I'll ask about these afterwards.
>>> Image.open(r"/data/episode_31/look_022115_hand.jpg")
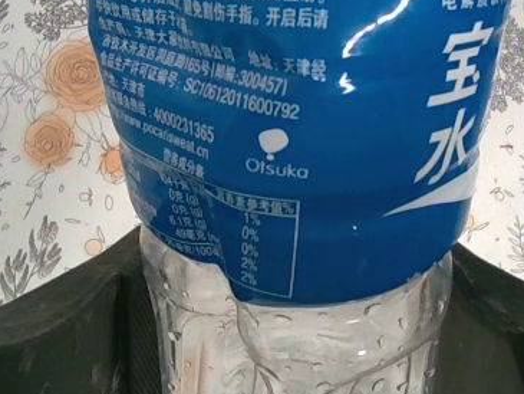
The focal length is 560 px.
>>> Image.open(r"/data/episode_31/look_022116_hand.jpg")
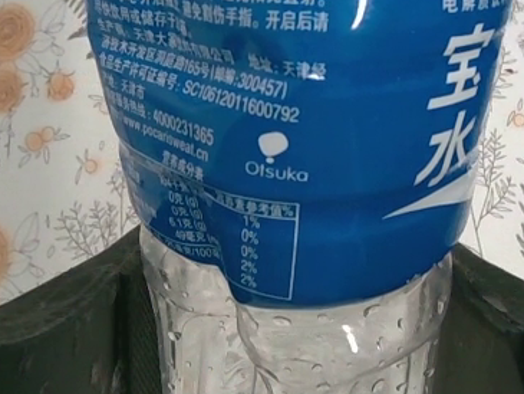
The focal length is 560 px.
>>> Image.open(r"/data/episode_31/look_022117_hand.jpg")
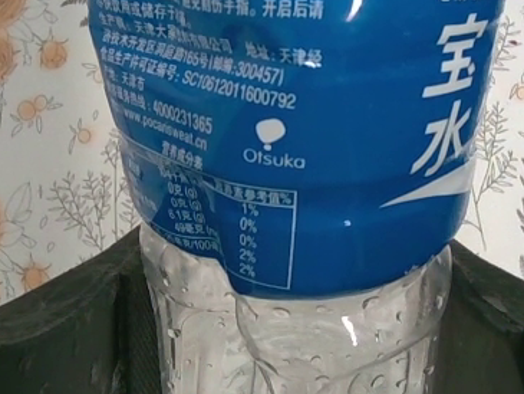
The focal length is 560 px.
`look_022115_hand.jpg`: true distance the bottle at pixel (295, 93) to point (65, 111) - 285 mm
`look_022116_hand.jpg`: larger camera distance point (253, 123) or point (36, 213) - point (36, 213)
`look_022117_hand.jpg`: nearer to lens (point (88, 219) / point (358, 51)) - point (358, 51)
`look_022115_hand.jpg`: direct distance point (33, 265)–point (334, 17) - 297 mm
